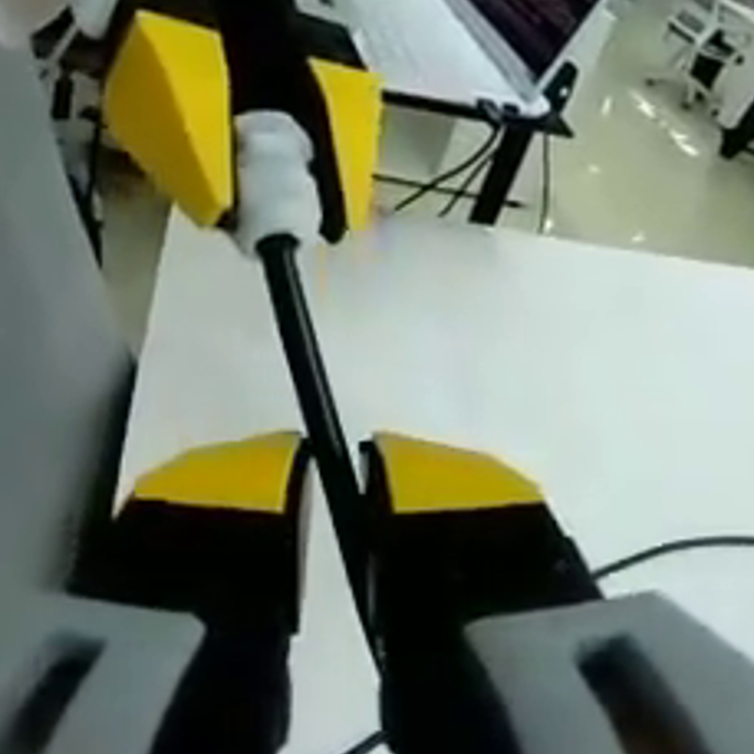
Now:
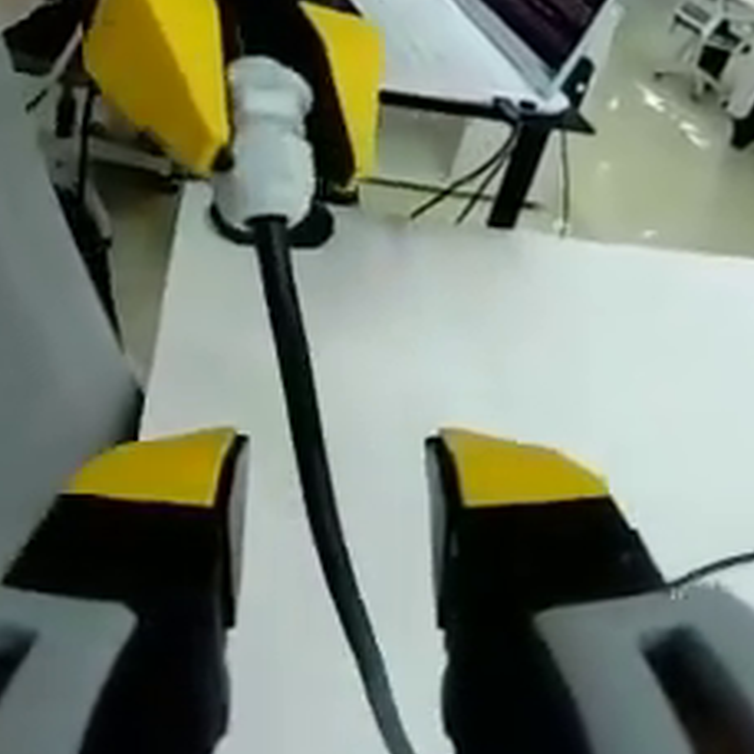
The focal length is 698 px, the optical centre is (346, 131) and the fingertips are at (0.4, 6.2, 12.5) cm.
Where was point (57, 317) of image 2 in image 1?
[60, 298]
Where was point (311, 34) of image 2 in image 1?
[315, 90]
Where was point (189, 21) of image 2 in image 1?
[199, 86]
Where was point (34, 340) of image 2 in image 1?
[38, 321]
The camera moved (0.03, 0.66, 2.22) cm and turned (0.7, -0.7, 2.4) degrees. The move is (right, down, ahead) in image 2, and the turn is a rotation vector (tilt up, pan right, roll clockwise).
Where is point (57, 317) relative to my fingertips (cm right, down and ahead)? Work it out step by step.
Match in image 1: (60, 298)
Lens distortion: too large to triangulate
Depth by eye ≈ 33.7 cm
Right of the camera ≈ -15.2 cm
Down from the camera ≈ 9.8 cm
From the fingertips = (right, down, depth) - fingertips = (-15.2, 9.8, 33.7) - (0.4, 6.2, 12.5) = (-15.6, 3.6, 21.2) cm
Between the fingers? no
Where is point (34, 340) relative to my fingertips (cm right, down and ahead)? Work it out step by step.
Match in image 1: (38, 321)
Lens distortion: too large to triangulate
Depth by eye ≈ 31.2 cm
Right of the camera ≈ -15.5 cm
Down from the camera ≈ 10.4 cm
From the fingertips = (right, down, depth) - fingertips = (-15.5, 10.4, 31.2) - (0.4, 6.2, 12.5) = (-15.9, 4.2, 18.7) cm
Between the fingers? no
